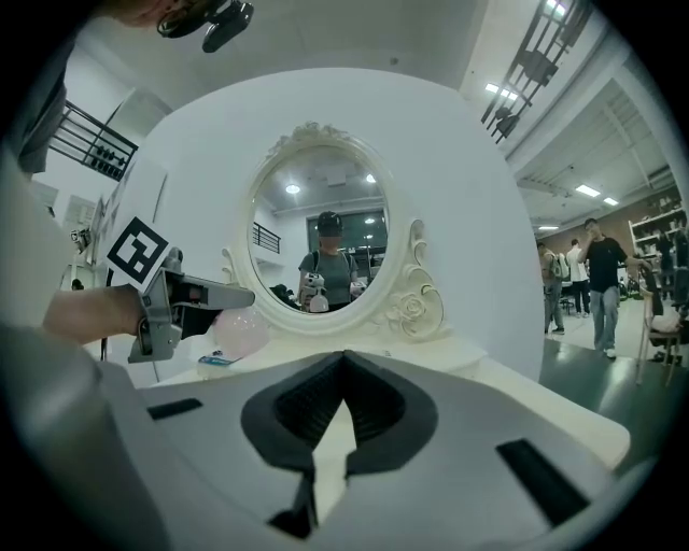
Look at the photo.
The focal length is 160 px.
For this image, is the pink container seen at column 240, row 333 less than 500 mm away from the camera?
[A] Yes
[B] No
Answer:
[A]
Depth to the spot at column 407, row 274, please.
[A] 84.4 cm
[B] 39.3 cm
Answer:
[B]
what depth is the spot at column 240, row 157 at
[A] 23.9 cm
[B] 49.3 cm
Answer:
[B]
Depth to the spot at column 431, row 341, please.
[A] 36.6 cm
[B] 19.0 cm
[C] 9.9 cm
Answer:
[A]
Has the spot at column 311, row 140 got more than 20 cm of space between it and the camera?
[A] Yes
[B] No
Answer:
[A]
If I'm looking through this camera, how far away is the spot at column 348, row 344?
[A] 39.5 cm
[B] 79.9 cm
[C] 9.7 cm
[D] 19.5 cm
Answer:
[A]
